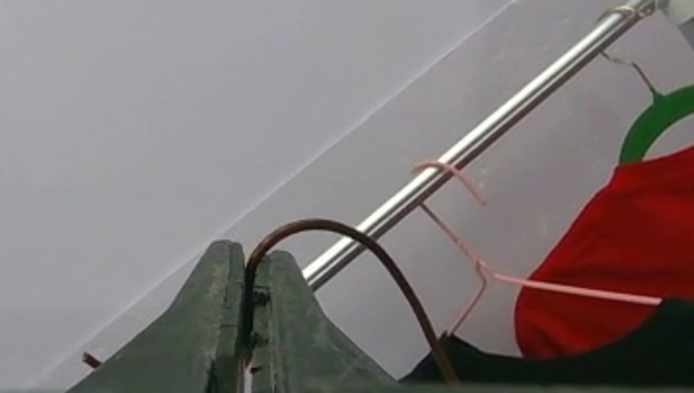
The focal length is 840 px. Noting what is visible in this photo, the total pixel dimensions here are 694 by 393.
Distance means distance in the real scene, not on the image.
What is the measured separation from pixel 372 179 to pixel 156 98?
0.218 m

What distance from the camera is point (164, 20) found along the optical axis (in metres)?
0.748

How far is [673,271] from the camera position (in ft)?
2.376

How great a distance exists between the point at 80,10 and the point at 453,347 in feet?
1.411

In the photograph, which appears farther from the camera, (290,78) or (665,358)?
(290,78)

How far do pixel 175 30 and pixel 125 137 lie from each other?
10.9 cm

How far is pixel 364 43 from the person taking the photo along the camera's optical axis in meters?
0.814

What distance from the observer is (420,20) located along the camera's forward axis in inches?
32.91

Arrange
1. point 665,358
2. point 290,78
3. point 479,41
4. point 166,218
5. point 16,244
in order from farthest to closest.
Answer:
point 479,41 → point 290,78 → point 166,218 → point 16,244 → point 665,358

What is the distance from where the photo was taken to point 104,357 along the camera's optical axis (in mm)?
715

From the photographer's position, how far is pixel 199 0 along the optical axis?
76.1 cm

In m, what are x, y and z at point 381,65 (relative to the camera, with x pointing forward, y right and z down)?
(0.819, 0.032, -0.128)

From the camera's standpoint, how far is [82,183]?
2.347ft

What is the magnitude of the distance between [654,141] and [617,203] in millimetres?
58

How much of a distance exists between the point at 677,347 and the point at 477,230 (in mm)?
298

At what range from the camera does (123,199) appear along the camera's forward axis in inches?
28.60

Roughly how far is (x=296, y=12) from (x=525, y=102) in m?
0.257

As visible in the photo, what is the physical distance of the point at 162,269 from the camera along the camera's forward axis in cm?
73.5

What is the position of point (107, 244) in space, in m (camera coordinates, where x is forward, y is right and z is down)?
(0.720, -0.210, 0.042)

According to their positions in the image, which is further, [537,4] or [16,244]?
[537,4]

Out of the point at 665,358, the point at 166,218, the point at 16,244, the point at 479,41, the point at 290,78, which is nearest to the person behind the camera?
the point at 665,358

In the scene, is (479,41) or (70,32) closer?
(70,32)

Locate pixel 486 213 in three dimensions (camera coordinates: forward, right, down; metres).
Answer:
(0.843, 0.134, 0.015)
